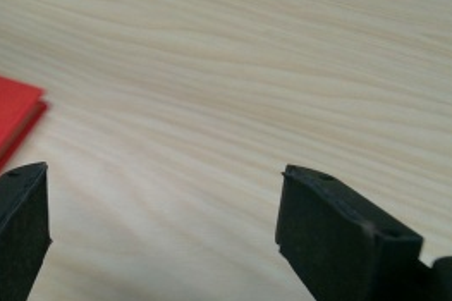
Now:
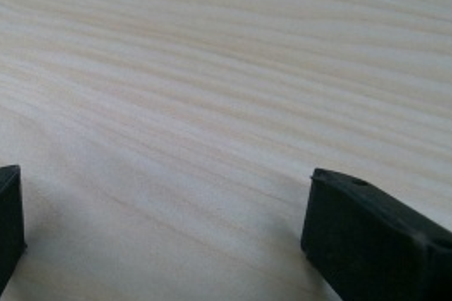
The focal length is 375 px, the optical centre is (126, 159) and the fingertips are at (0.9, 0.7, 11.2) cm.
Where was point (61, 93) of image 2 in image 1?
[136, 146]
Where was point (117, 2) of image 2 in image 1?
[179, 75]
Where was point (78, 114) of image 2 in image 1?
[151, 163]
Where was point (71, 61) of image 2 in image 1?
[144, 121]
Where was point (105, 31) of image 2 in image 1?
[170, 98]
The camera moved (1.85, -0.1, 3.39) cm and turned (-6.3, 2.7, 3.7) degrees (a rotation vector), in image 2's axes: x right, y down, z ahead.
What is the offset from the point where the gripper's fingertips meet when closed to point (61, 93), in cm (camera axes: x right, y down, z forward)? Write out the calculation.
Same point in image 1: (136, 146)
Lens distortion: small
Corrected for the turn = (136, 146) rotated by (6.3, -2.7, -3.7) degrees = (116, 104)
Shift in x = 116 - 61 = 55 px
Pixels from centre = 116 - 126 = -10 px
Depth = (focal length · move right - pixels from centre · move ahead) / shift = (375 · 1.85 - (-10) · 3.39) / 55 = (693.75 - (-33.9)) / 55 = 727.65 / 55 = 13.2 cm
Right of the camera = (x - centre x) · depth / focal length = (61 - 126) · 13.2 / 375 = -2.3 cm
Down from the camera = (y - centre y) · depth / focal length = (93 - 159) · 13.2 / 375 = -2.3 cm
From the fingertips = (right, down, depth) - fingertips = (-2.3, -2.3, 13.2) - (0.9, 0.7, 11.2) = (-3.2, -3.0, 2.0) cm
Would the fingertips close on that exact spot? no
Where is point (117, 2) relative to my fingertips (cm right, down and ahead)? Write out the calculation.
Same point in image 1: (179, 75)
Lens distortion: small
Corrected for the turn = (179, 75) rotated by (6.3, -2.7, -3.7) degrees = (155, 28)
Shift in x = 155 - 117 = 38 px
Pixels from centre = 155 - 126 = 29 px
Depth = (focal length · move right - pixels from centre · move ahead) / shift = (375 · 1.85 - 29 · 3.39) / 38 = (693.75 - 98.31) / 38 = 595.44 / 38 = 15.7 cm
Right of the camera = (x - centre x) · depth / focal length = (117 - 126) · 15.7 / 375 = -0.4 cm
Down from the camera = (y - centre y) · depth / focal length = (2 - 159) · 15.7 / 375 = -6.6 cm
From the fingertips = (right, down, depth) - fingertips = (-0.4, -6.6, 15.7) - (0.9, 0.7, 11.2) = (-1.3, -7.3, 4.5) cm
Would the fingertips close on that exact spot? no
